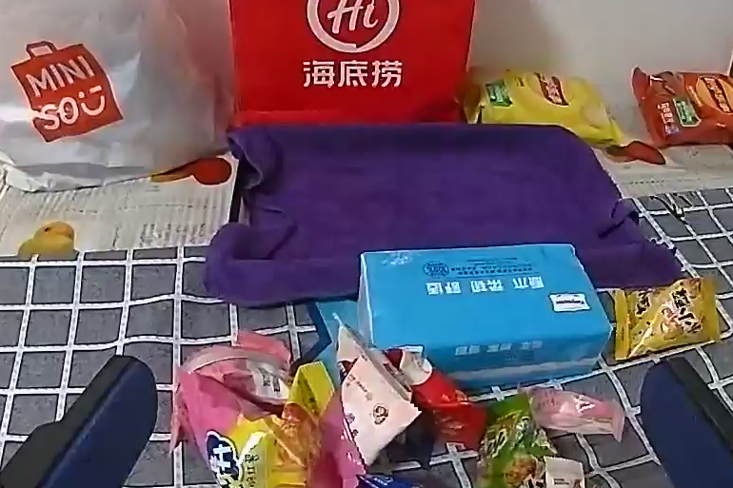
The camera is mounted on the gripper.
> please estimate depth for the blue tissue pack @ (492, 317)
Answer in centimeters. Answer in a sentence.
From the lens, the blue tissue pack @ (492, 317) is about 35.0 cm away.
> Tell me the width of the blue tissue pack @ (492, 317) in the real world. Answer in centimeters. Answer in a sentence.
The span of the blue tissue pack @ (492, 317) from edge to edge is 9.4 cm.
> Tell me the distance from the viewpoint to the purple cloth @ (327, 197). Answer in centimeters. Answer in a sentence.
In this image, the depth of the purple cloth @ (327, 197) is roughly 52.7 cm.
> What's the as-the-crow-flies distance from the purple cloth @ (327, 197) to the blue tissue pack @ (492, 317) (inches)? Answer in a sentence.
The segment joining the purple cloth @ (327, 197) and the blue tissue pack @ (492, 317) has a length of 8.9 in.
